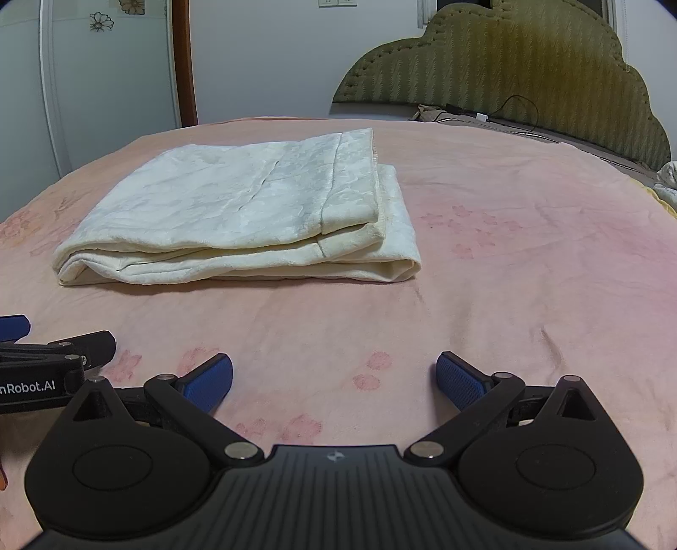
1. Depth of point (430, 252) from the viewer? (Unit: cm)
About 21.6 centimetres
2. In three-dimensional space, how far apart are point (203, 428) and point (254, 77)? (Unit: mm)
About 1692 millimetres
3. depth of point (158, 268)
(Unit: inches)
About 7.0 inches
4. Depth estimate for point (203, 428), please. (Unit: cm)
About 6.5 centimetres
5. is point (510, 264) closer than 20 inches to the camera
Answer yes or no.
Yes
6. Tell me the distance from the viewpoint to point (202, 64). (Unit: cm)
About 121.7 centimetres
